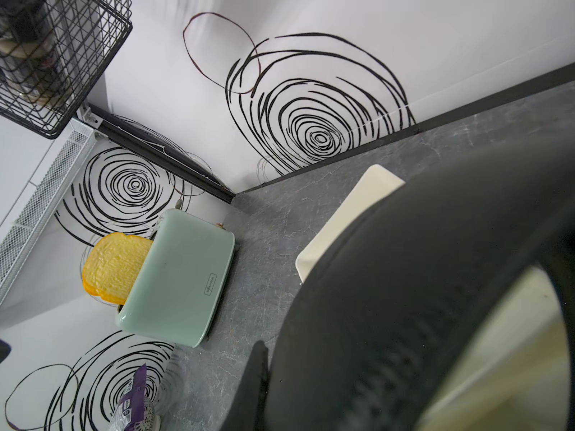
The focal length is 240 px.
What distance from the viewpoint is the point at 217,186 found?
2.488ft

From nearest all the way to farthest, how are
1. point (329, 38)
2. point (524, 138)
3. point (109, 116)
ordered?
point (524, 138), point (329, 38), point (109, 116)

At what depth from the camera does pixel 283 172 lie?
22.44 inches

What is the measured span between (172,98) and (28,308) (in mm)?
515

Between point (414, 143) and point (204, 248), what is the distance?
1.424 feet

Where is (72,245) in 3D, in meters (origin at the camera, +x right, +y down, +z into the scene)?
(-0.506, 0.066, 0.554)

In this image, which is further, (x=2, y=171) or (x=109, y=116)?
(x=109, y=116)

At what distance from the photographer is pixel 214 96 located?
0.446 m

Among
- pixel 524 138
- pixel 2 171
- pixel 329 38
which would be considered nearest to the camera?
pixel 524 138

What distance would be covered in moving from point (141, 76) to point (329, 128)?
38.0 cm

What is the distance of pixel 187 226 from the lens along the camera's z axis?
0.501 m

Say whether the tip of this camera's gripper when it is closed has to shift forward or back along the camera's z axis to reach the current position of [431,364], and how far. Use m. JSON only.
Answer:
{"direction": "back", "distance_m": 0.050}

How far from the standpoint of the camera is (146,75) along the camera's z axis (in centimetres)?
46.0

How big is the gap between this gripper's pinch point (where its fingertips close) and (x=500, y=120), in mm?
271

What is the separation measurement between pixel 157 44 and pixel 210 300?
462 mm

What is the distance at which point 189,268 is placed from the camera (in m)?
0.504

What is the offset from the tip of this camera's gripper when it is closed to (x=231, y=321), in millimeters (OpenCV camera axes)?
(-110, 146, 379)

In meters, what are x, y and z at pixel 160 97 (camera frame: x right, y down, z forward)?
(-0.267, -0.230, 0.500)

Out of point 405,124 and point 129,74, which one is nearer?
point 405,124

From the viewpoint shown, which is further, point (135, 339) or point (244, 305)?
point (135, 339)

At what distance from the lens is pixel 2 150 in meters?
0.455

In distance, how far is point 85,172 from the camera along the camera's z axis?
0.582 metres

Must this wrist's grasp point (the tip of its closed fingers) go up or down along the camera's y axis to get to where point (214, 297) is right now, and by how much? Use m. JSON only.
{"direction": "down", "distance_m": 0.121}

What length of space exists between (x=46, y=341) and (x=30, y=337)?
0.029 metres

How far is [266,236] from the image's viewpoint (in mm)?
505

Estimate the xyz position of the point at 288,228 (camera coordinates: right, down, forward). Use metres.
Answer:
(0.002, 0.023, 0.449)

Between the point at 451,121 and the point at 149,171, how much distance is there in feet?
2.303
